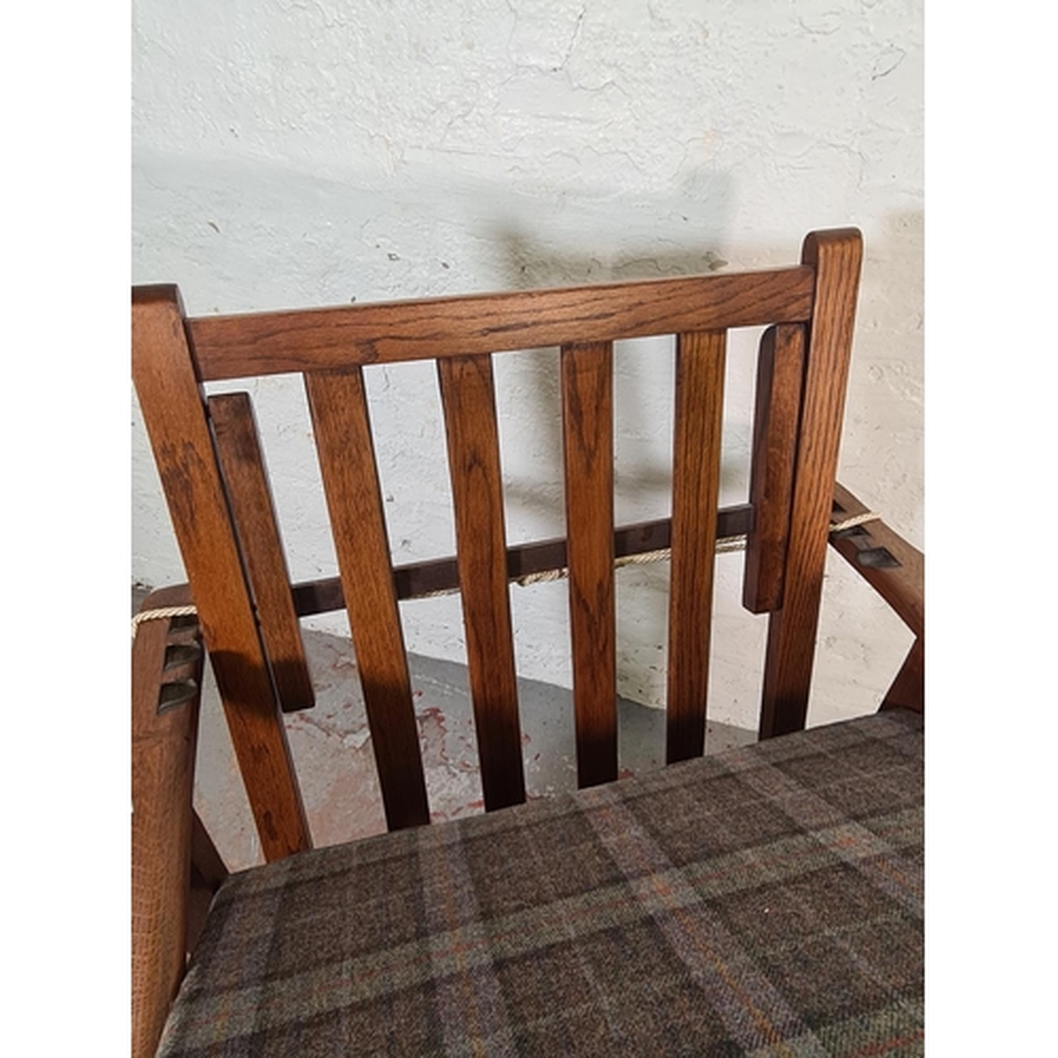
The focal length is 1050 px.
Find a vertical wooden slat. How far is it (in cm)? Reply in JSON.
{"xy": [212, 566], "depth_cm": 82.6}
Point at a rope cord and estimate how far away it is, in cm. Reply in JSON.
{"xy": [557, 574], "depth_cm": 93.3}
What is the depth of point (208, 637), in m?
0.848
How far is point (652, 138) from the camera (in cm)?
105.2
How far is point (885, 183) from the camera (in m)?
1.025
